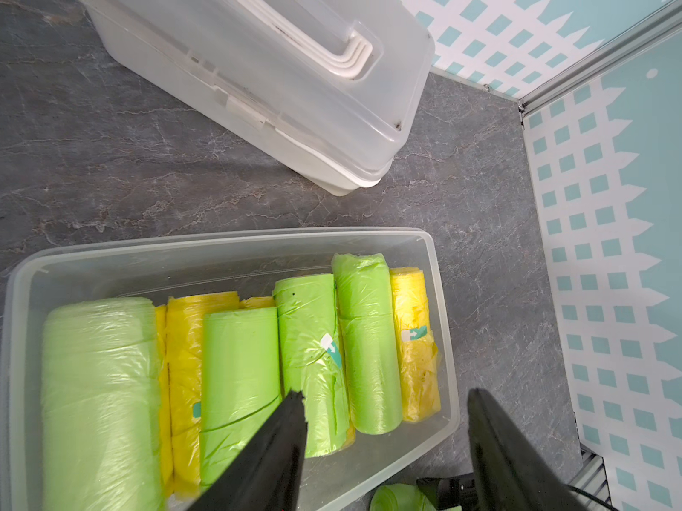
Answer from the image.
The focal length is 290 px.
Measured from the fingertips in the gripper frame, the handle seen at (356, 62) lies 2.2 centimeters to the left, 10.9 centimeters up and 20.8 centimeters forward.
